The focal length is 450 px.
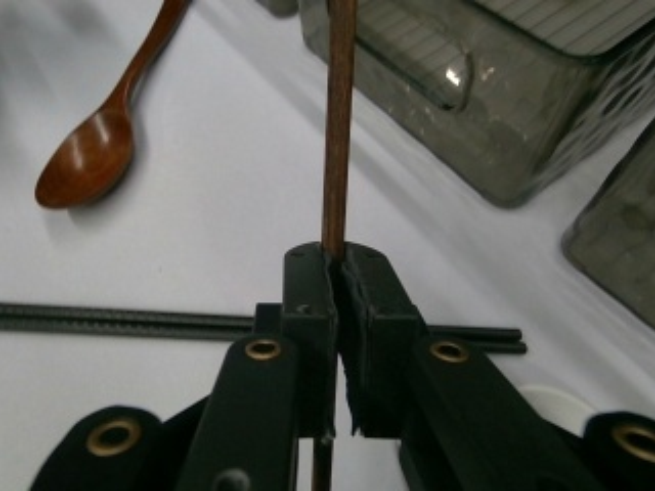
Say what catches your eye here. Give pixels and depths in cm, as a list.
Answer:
- chopstick (338, 123): 8.4 cm

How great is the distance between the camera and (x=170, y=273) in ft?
0.622

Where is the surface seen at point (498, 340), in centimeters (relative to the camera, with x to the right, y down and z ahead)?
(6.1, 3.4, 16.5)

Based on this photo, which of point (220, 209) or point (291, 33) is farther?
point (291, 33)

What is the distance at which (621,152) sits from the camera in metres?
0.199

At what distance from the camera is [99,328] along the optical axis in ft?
0.583

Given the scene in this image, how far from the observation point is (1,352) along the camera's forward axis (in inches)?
7.02

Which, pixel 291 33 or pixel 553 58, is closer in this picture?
pixel 553 58

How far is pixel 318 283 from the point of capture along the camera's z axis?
84 mm

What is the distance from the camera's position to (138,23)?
27.5cm

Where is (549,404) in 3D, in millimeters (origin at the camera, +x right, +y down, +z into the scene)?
(61, 44, 128)

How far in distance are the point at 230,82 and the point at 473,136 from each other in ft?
0.445

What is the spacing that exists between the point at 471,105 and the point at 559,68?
0.131 ft

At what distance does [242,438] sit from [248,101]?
210 mm

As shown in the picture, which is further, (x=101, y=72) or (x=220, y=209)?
(x=101, y=72)

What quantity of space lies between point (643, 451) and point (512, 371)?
109 mm

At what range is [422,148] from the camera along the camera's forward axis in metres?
0.209

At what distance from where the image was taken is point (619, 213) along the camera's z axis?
147 millimetres
